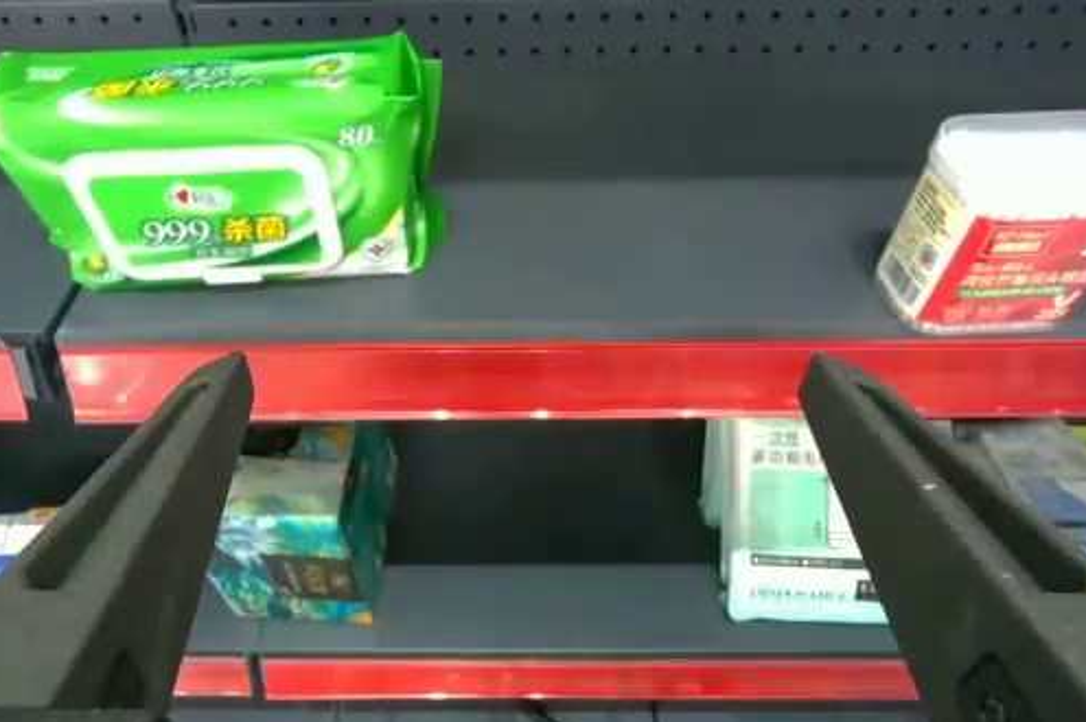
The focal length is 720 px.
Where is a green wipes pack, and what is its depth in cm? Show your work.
Pixel: (206, 165)
Edge pixels: (6, 175), (430, 151)
Size in pixels = √((430 - 6)² + (175 - 151)²) = 425 px
Real size ≈ 18.8 cm
Depth = focal length · real size / size in pixels = 720 · 18.8 / 425 = 31.8 cm
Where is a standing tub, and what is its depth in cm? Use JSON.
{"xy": [1027, 219], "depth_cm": 29.1}
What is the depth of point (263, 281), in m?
0.375
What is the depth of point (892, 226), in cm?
39.8
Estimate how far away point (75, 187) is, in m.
0.317
